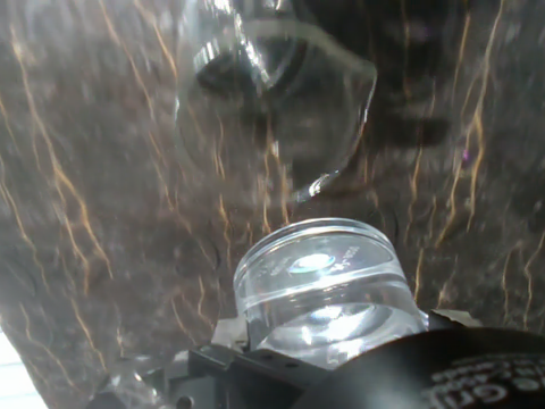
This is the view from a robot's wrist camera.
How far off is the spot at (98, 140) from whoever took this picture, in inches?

It's 13.3in away.

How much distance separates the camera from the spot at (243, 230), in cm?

It's roughly 40.1cm from the lens.

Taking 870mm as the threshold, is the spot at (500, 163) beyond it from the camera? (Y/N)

N

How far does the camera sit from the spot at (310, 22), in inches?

Close to 12.4in.

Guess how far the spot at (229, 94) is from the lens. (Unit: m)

Roughly 0.334m.

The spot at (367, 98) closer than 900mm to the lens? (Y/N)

Y

